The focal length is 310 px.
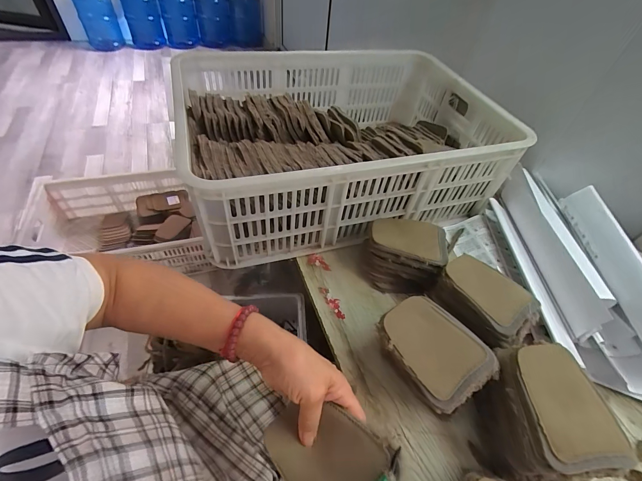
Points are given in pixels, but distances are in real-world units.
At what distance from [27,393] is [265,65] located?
751 mm

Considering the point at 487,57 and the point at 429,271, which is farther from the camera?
the point at 487,57

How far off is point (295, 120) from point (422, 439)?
1.776ft

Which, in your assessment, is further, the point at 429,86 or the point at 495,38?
the point at 495,38

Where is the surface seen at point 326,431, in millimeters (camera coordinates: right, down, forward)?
(5, 188, 304)

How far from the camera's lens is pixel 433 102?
81.8 cm

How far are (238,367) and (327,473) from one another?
227 mm

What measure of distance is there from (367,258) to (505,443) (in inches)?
11.81

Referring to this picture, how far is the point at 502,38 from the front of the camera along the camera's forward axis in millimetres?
952

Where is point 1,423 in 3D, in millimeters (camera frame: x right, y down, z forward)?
(-163, 93, 157)

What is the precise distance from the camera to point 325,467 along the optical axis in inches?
11.25

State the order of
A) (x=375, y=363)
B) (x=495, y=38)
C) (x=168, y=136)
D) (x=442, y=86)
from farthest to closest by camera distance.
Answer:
(x=168, y=136) > (x=495, y=38) > (x=442, y=86) > (x=375, y=363)

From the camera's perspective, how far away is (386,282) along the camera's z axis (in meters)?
0.544

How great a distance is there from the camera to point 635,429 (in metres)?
0.439

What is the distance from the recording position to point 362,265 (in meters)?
0.548

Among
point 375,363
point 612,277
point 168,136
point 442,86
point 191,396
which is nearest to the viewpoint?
point 191,396

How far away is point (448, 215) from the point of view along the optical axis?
2.174 ft

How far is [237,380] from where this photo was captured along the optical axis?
0.457 m

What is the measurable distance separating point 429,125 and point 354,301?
1.675 ft

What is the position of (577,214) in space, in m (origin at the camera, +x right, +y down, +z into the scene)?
(0.499, -0.050, 0.598)

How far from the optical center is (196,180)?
1.278ft

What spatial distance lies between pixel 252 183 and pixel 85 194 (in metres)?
1.300

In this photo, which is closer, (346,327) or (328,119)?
(346,327)
